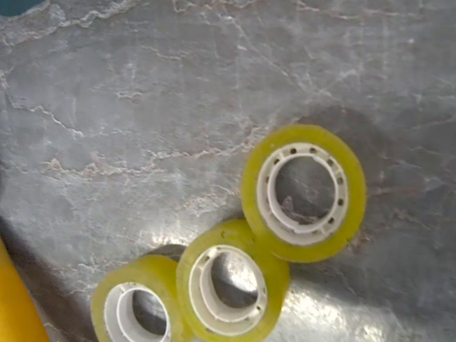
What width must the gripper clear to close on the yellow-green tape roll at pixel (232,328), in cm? 4.7 centimeters
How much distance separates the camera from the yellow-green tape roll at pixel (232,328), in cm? 13.2 centimeters
